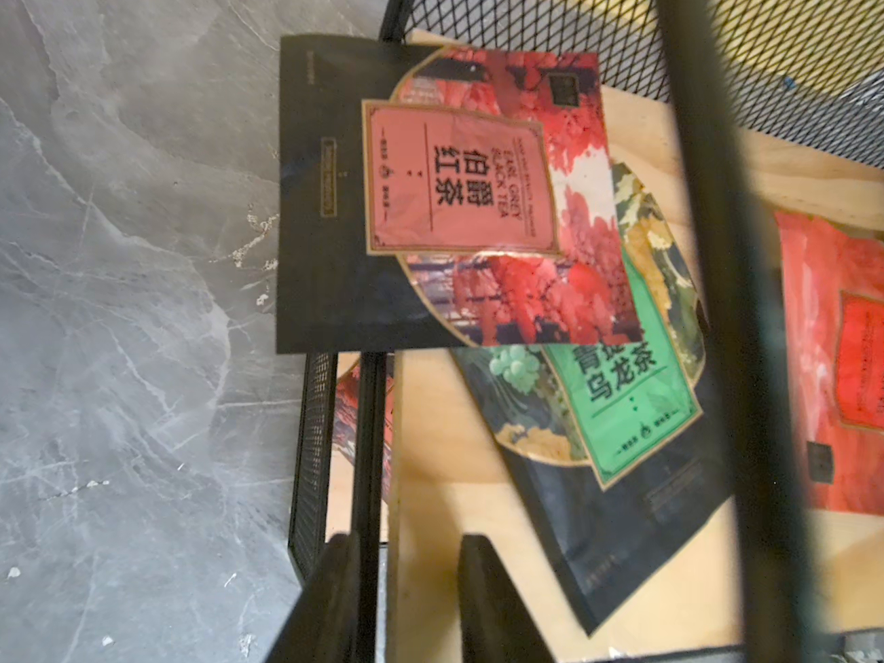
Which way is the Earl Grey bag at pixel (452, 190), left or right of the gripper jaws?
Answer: right
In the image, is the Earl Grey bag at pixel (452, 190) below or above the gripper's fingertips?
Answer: Above
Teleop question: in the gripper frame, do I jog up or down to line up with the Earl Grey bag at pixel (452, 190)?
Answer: up
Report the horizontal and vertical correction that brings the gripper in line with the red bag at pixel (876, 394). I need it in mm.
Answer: 136 right; 9 up
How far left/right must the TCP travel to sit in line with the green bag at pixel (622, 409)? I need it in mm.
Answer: 53 right
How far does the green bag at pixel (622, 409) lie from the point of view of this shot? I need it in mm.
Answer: 109
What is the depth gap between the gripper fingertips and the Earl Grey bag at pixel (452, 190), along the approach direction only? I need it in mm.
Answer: 44
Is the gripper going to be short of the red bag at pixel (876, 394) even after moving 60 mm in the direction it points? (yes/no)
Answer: No
